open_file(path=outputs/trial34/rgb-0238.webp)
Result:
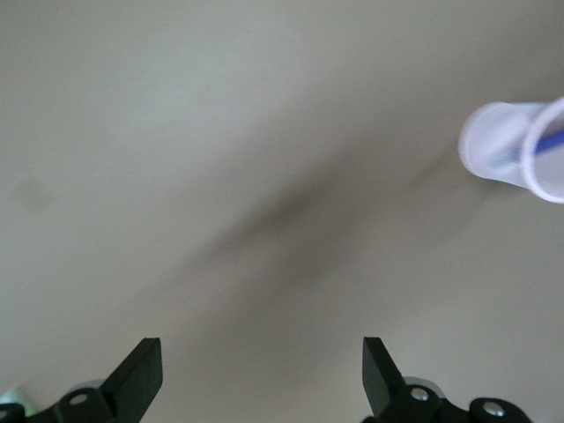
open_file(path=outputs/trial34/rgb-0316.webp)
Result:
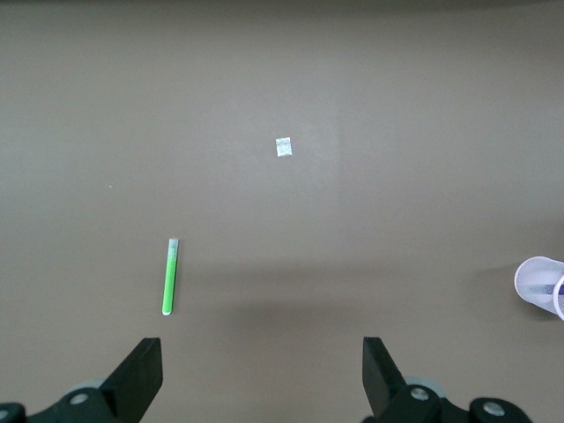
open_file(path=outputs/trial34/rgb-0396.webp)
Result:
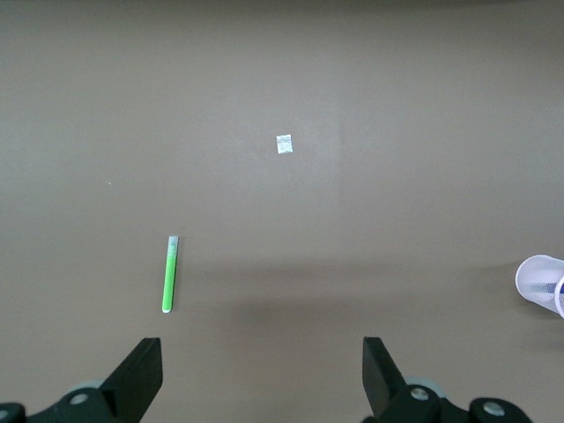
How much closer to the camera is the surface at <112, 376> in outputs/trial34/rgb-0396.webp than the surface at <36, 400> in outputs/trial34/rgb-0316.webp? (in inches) 19.3
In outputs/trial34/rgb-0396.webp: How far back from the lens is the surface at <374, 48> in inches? 21.9
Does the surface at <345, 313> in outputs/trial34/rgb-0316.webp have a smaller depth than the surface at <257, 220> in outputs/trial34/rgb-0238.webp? no
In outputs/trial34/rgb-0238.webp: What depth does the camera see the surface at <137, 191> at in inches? 13.7
